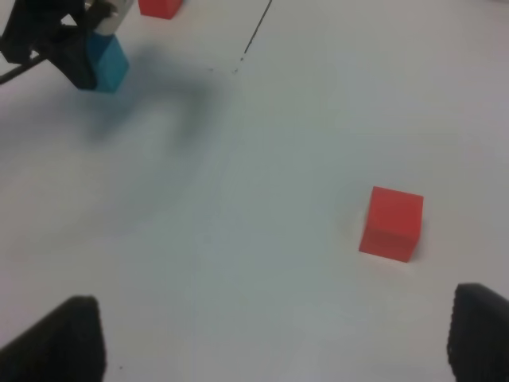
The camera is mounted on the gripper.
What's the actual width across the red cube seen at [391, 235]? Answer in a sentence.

Measured across, the red cube seen at [391, 235] comes to 4.1 centimeters.

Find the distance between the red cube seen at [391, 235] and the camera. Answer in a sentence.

Judging by eye, the red cube seen at [391, 235] is 37.3 centimeters from the camera.

